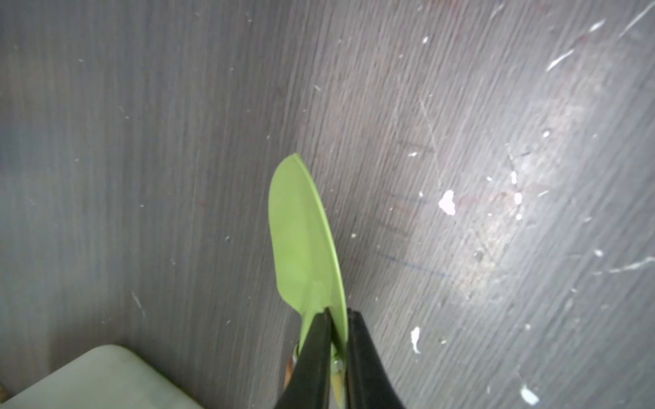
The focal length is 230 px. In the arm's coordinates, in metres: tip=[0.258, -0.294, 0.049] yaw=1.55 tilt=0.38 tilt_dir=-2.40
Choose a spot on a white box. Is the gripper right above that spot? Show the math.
White box: at (100, 375)
Going straight down, the gripper lands at: (349, 281)
Error right in the picture ≈ -0.193 m
Error up in the picture ≈ -0.094 m
Picture right, in the arm's axes = (cos(yaw), sin(yaw)) = (cos(1.55), sin(1.55)) = (0.021, 1.000)
Picture up, in the arm's axes = (-sin(yaw), cos(yaw)) = (-1.000, 0.021)
Move = error right × picture right + error up × picture up = -0.193 × (0.021, 1.000) + (-0.094) × (-1.000, 0.021) = (0.090, -0.195) m
Target = tip + move = (0.258, -0.294) + (0.090, -0.195) = (0.348, -0.489) m
Length of the move = √(0.090² + (-0.195)²) = 0.215 m
Lined up (within 0.02 m)? 0.215 ≥ 0.02, so no
